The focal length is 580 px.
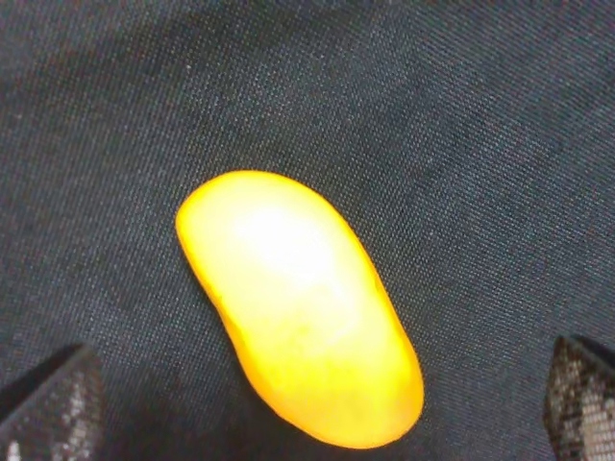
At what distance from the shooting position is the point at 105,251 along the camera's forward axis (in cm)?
23.2

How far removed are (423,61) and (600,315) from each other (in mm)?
145

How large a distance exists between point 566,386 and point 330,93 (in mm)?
155

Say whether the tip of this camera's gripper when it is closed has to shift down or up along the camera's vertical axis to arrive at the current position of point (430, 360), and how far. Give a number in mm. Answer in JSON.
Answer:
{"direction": "down", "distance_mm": 29}

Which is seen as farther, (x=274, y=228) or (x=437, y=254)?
(x=437, y=254)

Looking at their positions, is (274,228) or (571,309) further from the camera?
(571,309)

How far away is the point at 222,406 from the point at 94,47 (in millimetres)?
155

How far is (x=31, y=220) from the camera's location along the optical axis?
0.225 metres

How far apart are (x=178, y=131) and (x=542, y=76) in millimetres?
146

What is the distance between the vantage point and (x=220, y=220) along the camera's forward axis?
7.61 inches

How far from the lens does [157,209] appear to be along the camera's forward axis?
0.230 meters

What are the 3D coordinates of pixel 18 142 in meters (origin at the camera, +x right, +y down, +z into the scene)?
(-0.107, -0.033, 0.217)

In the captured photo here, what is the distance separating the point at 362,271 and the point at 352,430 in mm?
57

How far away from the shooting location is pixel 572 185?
25.2 centimetres

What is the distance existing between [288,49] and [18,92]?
9.9 cm

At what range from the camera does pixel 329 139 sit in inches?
9.10

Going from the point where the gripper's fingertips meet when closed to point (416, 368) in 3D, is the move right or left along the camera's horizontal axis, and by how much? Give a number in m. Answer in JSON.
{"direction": "right", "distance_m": 0.037}

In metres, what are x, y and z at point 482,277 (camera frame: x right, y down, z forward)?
(0.076, 0.020, 0.257)

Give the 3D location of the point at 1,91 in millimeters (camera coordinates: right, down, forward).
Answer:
(-110, -50, 211)

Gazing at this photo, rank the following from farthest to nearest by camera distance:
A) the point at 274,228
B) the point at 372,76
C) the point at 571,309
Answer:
the point at 571,309 → the point at 372,76 → the point at 274,228

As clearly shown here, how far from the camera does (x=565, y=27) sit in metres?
0.233

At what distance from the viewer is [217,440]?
0.262 metres

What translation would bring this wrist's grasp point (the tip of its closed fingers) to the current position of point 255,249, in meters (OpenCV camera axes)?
(-0.020, -0.024, 0.071)

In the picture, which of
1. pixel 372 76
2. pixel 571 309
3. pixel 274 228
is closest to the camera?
pixel 274 228

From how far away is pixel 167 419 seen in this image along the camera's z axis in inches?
10.10

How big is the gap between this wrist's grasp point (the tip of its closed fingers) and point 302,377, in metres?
0.081
